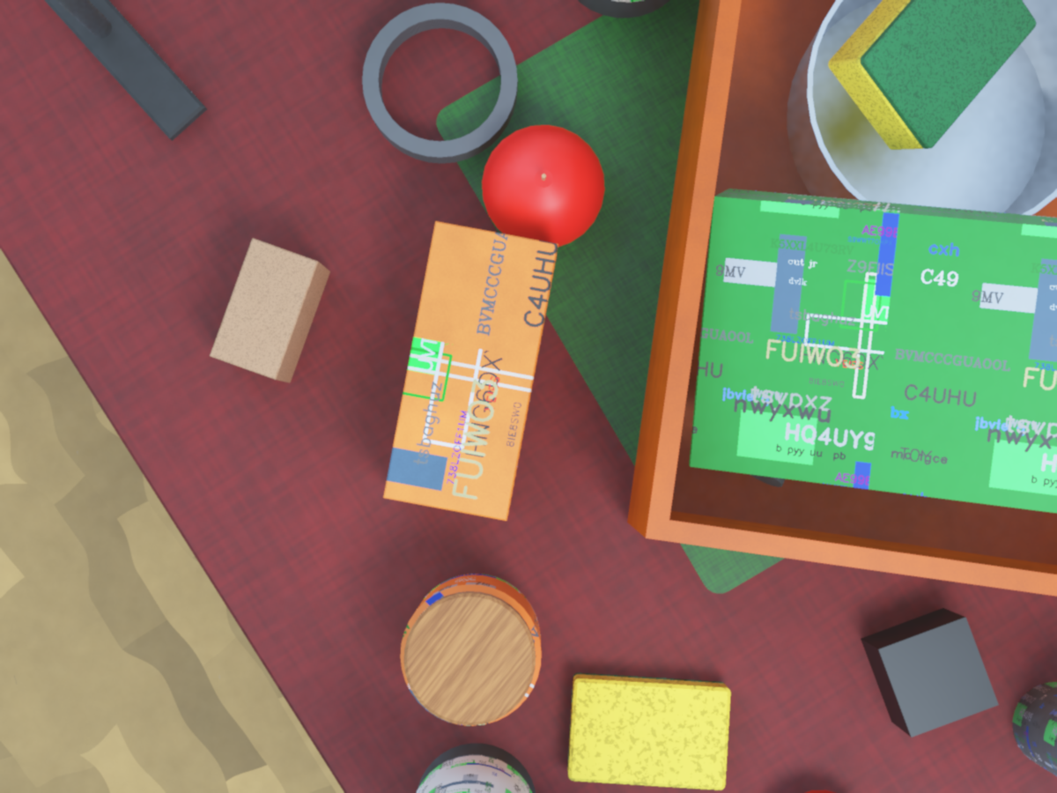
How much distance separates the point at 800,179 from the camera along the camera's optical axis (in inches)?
42.31

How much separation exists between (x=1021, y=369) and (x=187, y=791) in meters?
1.10

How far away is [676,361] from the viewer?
0.91m

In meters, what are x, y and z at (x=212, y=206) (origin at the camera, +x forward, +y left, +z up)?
(1.078, 0.199, 0.120)

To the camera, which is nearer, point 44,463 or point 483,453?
point 483,453

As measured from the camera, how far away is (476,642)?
965 millimetres

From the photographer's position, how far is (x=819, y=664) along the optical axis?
1.07 metres

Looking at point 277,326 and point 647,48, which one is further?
point 647,48

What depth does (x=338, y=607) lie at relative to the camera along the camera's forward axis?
1071 millimetres

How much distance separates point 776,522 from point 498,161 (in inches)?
11.16

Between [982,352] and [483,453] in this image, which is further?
[483,453]

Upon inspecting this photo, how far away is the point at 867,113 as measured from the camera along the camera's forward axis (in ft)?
3.18

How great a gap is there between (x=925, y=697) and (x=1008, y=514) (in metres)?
0.14

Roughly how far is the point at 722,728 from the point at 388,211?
0.38m

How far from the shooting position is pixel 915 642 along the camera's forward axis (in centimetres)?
101.5

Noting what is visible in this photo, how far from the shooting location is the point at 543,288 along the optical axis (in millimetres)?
983

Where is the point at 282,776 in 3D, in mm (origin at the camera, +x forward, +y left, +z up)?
(1722, 248, -383)
